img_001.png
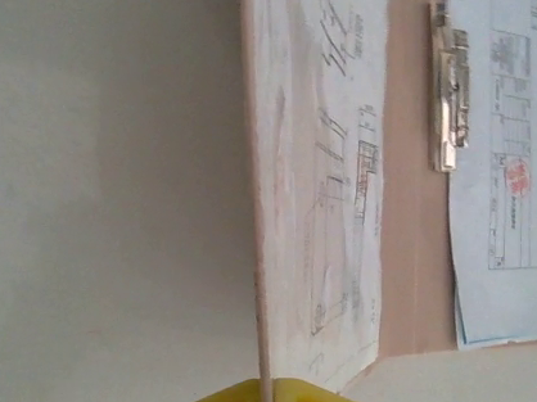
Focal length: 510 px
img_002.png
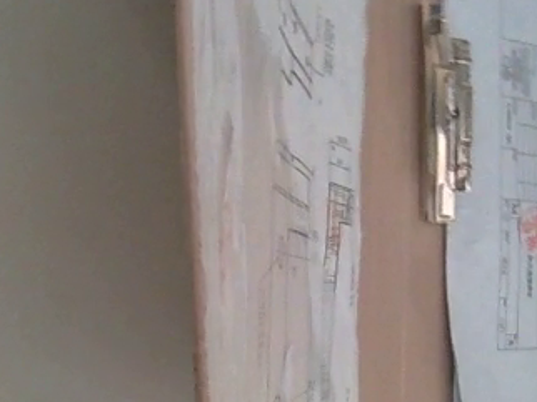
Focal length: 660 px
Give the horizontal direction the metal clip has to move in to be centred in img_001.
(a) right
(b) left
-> b
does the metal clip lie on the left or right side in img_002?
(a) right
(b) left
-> a
